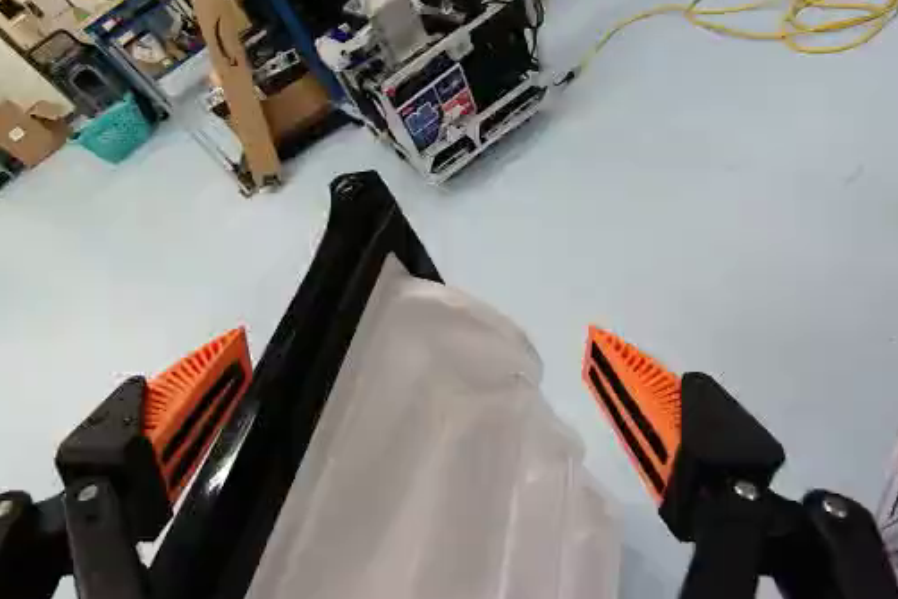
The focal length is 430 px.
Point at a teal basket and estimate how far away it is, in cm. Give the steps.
Location: (118, 131)
Endpoints: (93, 152), (141, 112)
Span in the image = √((141 − 93)² + (152 − 112)²) = 62 px
Physical span ≈ 47.7 cm
Depth = focal length × physical span ÷ span in the image = 430 × 47.7 ÷ 62 = 330.8 cm
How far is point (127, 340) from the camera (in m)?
1.75
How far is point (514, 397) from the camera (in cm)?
28.0
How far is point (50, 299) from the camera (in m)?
2.35
